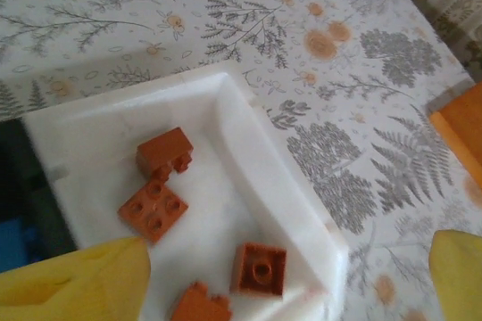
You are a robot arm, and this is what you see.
Query: How wide does the orange brick @ (155, 208) measure? Report lengths in centimetres.
Result: ~3.1 centimeters.
Query: I'm trying to figure out if the white tray or the orange brick @ (155, 208) is closer to the camera. Which?
Result: The orange brick.
